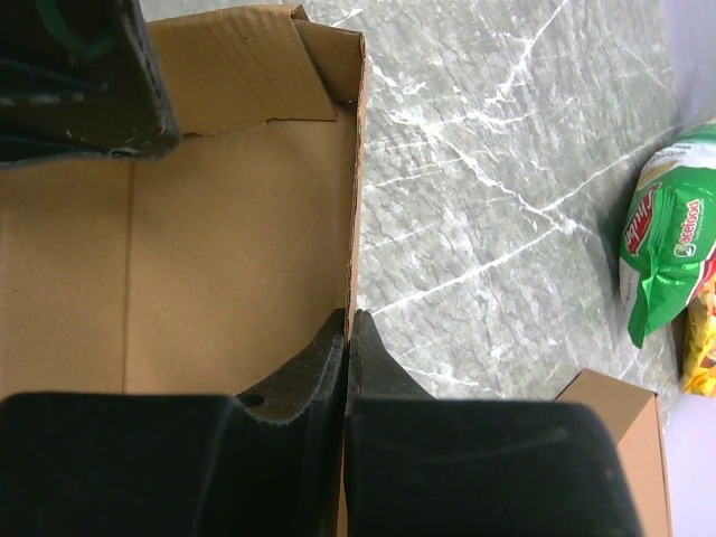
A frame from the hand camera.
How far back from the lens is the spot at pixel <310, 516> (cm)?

About 6.9 centimeters

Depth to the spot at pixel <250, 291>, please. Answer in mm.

About 168 millimeters

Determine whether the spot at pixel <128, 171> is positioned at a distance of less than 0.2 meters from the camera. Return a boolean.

True

